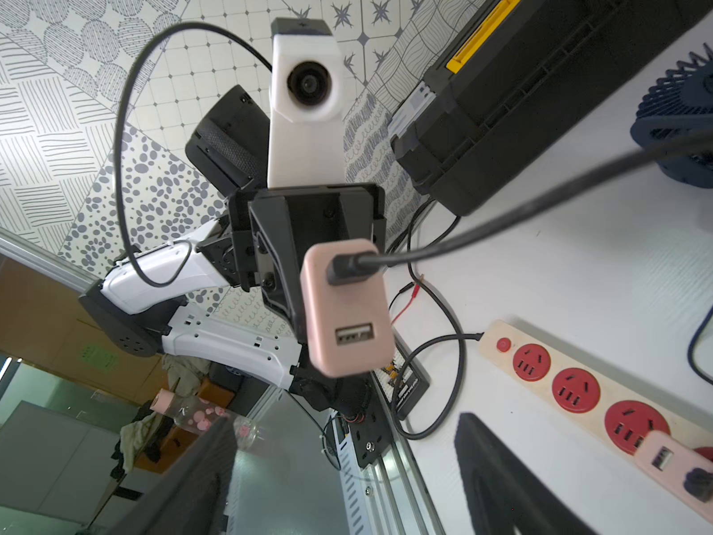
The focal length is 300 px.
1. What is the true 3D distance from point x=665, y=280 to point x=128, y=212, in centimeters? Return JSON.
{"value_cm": 87.4}
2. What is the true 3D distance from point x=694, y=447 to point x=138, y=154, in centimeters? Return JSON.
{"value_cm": 85.3}
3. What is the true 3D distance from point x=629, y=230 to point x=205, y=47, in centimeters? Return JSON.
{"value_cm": 72.1}
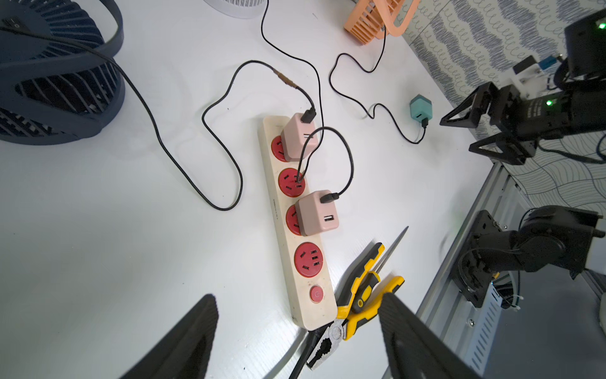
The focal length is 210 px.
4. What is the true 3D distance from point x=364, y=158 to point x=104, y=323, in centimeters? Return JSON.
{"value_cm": 36.9}
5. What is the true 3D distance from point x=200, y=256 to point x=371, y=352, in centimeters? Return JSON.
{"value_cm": 23.6}
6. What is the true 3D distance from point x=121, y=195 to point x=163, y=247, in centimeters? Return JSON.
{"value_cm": 6.6}
